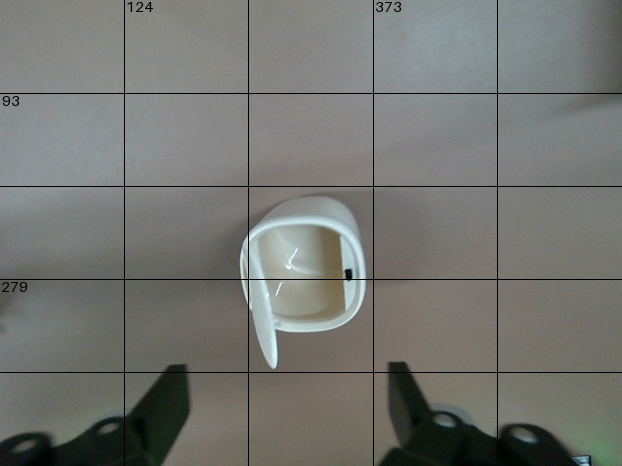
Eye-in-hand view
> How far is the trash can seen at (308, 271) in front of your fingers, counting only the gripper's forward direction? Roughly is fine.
The trash can seen at (308, 271): 34 cm.
